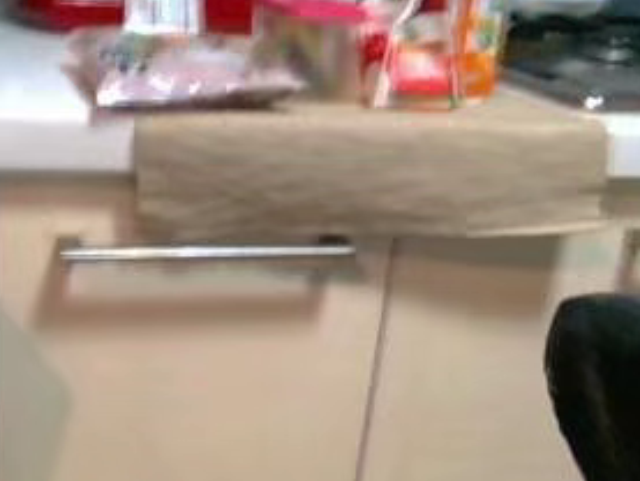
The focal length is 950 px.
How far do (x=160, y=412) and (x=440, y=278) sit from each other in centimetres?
21.5

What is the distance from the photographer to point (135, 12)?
844 mm

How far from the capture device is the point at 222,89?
1.856 feet

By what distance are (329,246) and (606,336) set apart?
0.53 m

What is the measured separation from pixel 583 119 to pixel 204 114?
0.868 ft

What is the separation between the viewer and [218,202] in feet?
1.89

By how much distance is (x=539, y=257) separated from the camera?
0.69 metres

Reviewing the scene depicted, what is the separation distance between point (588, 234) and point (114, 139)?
35.0 cm

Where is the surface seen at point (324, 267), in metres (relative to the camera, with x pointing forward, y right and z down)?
(0.637, 0.002, 0.019)

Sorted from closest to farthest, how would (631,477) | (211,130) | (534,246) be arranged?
(631,477)
(211,130)
(534,246)

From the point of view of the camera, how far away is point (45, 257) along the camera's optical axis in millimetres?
569

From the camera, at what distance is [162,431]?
25.32 inches

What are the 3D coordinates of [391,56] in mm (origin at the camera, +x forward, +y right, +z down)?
(629, 46, -119)

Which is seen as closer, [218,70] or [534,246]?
[218,70]

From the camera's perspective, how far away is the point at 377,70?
0.63 meters

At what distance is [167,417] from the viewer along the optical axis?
64.1 cm

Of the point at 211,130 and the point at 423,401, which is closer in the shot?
the point at 211,130

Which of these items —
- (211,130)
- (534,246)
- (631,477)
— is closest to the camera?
(631,477)

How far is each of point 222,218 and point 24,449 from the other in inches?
8.23

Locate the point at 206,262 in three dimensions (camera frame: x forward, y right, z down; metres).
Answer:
(0.603, -0.073, 0.015)

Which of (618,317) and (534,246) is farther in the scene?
(534,246)

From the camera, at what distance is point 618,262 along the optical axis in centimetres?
72.1

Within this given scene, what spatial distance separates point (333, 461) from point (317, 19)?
1.046ft
